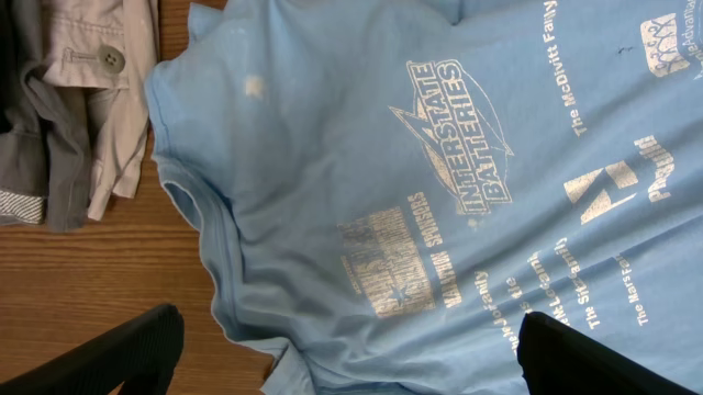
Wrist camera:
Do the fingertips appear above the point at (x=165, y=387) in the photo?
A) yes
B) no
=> A)
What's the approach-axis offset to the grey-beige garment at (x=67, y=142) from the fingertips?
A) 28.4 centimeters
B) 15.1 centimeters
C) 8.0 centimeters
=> B)
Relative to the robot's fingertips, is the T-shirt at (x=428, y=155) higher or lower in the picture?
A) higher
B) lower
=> A)
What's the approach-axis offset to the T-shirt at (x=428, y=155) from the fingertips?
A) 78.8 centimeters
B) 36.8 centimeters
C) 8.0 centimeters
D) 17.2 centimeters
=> D)
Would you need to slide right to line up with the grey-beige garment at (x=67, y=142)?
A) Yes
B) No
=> B)
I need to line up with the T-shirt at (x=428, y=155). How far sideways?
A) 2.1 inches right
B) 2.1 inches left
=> A)
